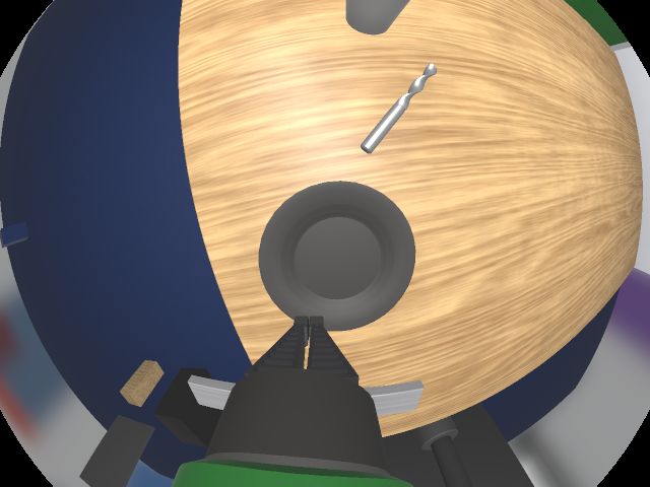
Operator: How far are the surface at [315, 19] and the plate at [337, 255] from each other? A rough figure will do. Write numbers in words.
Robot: Twenty-six centimetres
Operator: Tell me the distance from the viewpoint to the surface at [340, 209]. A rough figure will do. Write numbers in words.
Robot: Twenty-one centimetres
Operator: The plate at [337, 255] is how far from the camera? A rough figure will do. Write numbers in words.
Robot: Twenty-two centimetres
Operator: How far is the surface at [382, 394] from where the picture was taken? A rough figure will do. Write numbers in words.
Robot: Eight centimetres
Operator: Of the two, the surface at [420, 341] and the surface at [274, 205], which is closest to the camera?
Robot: The surface at [274, 205]
